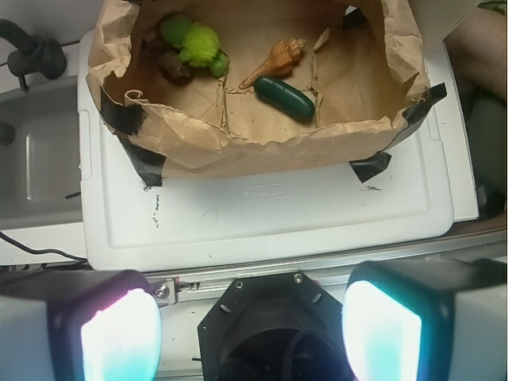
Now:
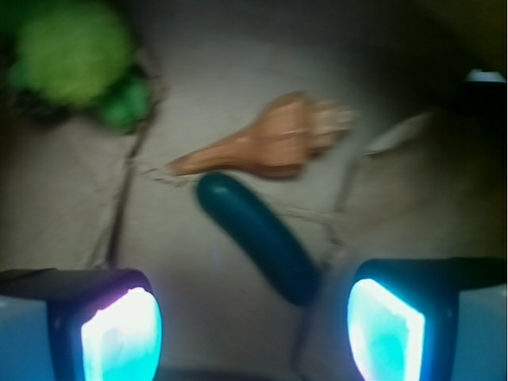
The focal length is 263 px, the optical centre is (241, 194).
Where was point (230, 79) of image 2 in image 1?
[253, 46]
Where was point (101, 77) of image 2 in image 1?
[214, 49]
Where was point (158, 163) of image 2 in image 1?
[234, 86]
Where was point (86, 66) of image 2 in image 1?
[209, 46]
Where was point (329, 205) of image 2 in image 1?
[309, 81]
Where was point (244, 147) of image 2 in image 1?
[268, 65]
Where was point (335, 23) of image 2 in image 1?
[286, 14]
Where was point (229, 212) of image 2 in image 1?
[270, 89]
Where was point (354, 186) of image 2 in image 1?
[316, 71]
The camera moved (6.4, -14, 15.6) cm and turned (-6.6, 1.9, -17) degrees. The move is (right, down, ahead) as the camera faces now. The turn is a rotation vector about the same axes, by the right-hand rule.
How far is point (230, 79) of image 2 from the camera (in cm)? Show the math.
Match in image 1: (253, 46)
Lens distortion: small
Without the rotation = (253, 46) rotated by (6.6, -1.9, 17) degrees = (295, 14)
Shift in x = 295 - 230 = 65 px
Pixels from centre = 295 - 241 = 54 px
Depth = (focal length * move right - pixels from centre * move ahead) / shift = (263 * 6.4 - 54 * 15.6) / 65 = (1683.2 - 842.4) / 65 = 840.8 / 65 = 12.9 cm
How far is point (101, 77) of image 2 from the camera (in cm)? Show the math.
Match in image 1: (214, 49)
Lens distortion: too large to triangulate
Estimated depth ≈ 9.2 cm
